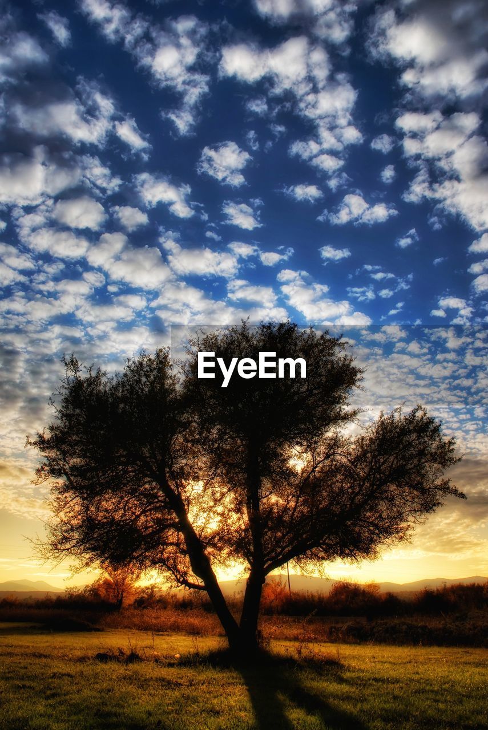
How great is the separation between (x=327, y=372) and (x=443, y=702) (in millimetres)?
10998

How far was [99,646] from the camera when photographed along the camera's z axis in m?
22.2

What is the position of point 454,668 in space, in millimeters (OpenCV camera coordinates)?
(7582, 10972, 15781)

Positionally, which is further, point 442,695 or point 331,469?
point 331,469

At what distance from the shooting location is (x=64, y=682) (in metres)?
12.5

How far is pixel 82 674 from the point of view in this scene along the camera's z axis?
13609mm

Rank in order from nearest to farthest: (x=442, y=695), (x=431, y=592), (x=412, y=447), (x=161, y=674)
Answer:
(x=442, y=695) → (x=161, y=674) → (x=412, y=447) → (x=431, y=592)

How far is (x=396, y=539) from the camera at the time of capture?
57.9 feet

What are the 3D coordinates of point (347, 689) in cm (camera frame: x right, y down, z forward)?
(273, 858, 1154)

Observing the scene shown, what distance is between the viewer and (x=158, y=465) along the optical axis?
56.7 ft

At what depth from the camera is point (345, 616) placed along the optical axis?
4575 centimetres

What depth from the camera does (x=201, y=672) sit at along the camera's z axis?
46.7ft

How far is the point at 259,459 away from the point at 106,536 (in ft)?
21.3

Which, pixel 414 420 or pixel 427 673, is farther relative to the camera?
pixel 414 420

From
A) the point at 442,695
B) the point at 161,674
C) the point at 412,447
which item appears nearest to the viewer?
the point at 442,695

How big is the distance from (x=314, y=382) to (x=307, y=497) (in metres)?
4.57

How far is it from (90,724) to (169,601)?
3917 cm

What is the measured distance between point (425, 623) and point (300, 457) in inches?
901

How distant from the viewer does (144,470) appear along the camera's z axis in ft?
56.7

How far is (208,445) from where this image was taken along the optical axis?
17562 millimetres

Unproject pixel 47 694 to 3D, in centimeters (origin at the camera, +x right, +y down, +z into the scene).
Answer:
(-496, 831, 1101)

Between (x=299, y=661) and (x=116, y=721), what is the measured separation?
9.09m

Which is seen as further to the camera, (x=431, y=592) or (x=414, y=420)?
(x=431, y=592)
